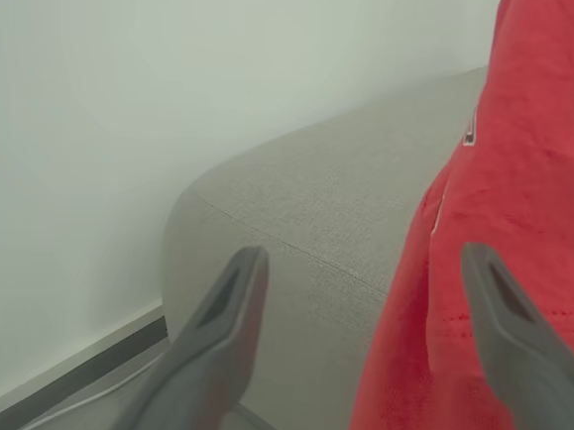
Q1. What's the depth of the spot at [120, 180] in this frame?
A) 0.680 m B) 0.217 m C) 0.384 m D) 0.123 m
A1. A

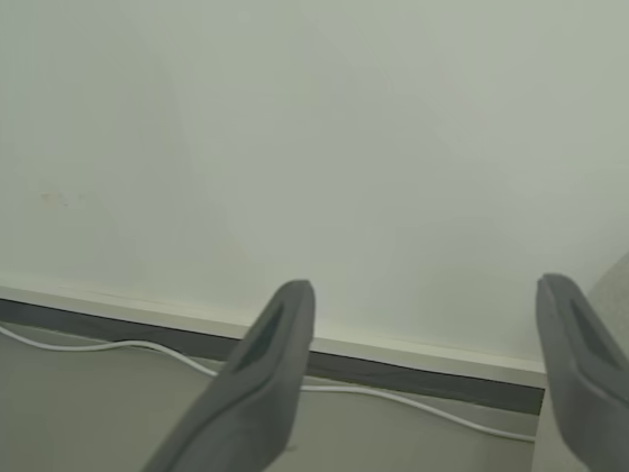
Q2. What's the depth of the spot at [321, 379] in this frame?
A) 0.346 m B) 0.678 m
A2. B

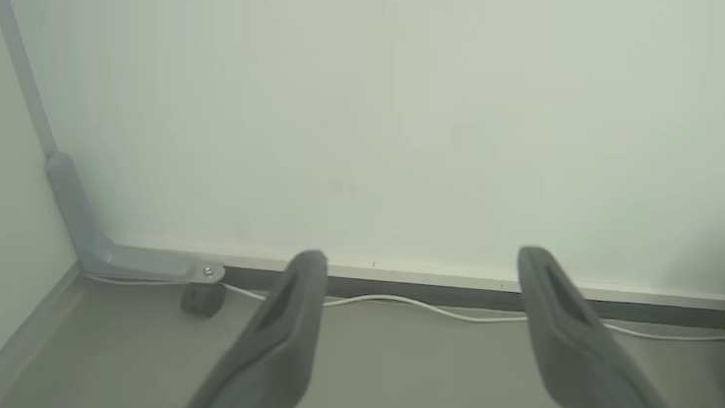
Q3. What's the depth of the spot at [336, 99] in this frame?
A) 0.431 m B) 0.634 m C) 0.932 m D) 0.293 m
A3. B

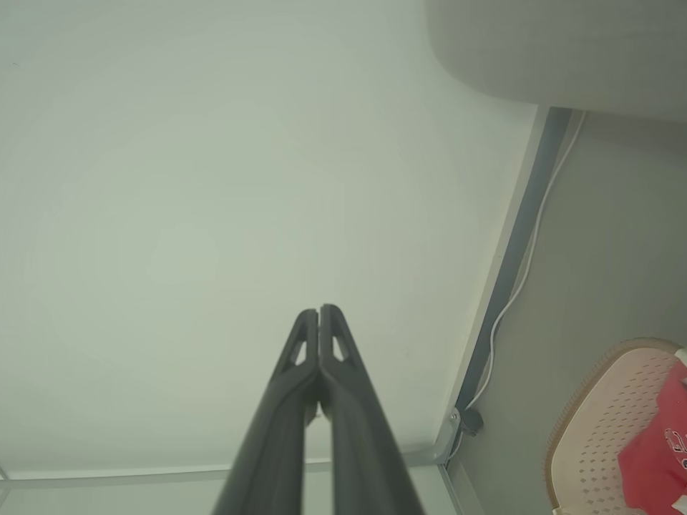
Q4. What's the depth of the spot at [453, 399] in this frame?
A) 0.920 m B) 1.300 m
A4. A

